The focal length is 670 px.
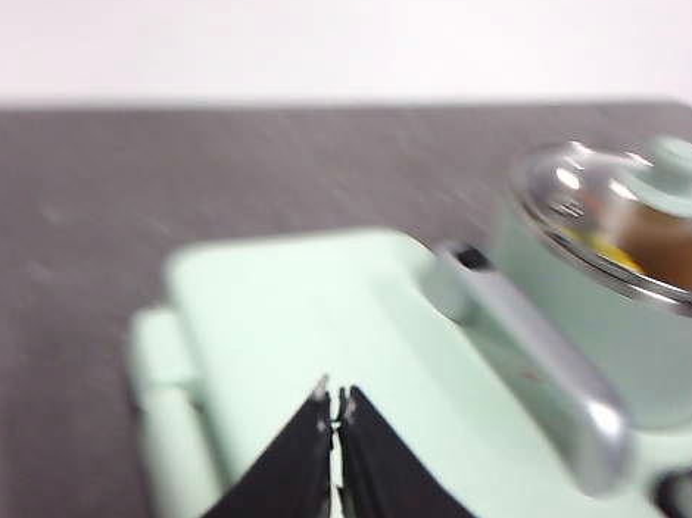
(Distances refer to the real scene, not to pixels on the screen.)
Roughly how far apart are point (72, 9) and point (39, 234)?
0.25m

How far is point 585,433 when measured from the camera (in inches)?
11.07

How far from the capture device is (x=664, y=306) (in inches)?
12.79

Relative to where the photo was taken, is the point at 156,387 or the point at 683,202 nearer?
the point at 156,387

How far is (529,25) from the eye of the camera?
867 mm

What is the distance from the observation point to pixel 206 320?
329mm

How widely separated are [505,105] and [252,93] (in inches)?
14.06

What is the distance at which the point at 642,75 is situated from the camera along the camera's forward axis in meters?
1.01

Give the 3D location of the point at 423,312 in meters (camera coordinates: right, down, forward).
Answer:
(0.042, 0.029, 0.365)

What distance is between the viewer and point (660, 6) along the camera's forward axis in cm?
94.3

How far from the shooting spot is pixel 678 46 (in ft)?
3.31

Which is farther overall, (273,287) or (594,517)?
(273,287)

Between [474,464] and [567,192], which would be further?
[567,192]

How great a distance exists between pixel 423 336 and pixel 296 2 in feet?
1.61

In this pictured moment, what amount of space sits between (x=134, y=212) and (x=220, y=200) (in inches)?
2.96

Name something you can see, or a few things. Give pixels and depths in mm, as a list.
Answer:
- steamer (627,321): 336 mm

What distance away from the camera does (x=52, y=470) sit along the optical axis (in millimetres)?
346

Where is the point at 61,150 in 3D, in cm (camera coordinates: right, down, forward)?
(-25.8, -9.8, 60.2)
